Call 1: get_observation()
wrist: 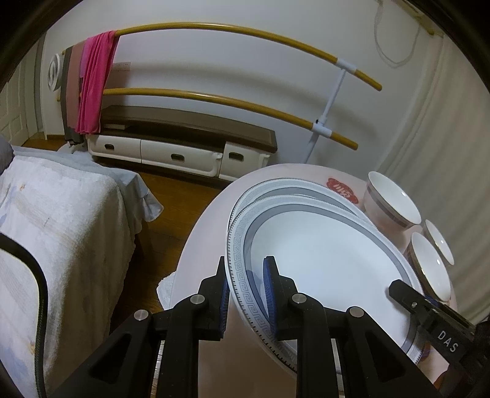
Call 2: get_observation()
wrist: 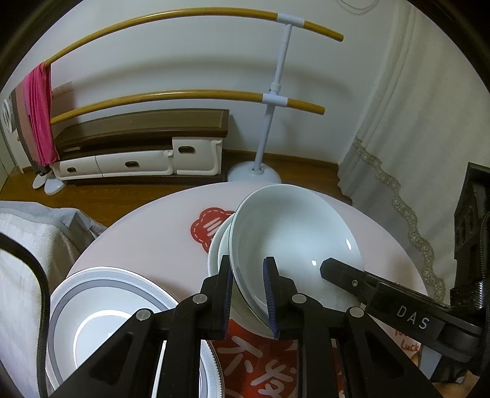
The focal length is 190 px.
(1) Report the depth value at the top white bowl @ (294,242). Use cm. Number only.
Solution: 15.4
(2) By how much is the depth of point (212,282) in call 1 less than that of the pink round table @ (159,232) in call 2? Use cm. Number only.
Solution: 14.9
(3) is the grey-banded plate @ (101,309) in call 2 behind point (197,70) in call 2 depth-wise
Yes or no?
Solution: no
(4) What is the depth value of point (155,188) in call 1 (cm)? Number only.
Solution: 121.2
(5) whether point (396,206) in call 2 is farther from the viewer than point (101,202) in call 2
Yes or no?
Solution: no
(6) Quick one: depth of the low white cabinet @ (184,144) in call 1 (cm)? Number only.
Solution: 111.6
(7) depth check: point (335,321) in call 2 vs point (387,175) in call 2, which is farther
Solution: point (387,175) in call 2
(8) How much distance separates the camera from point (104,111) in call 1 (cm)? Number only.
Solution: 106.3
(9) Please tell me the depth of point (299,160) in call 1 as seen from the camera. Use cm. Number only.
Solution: 147.0
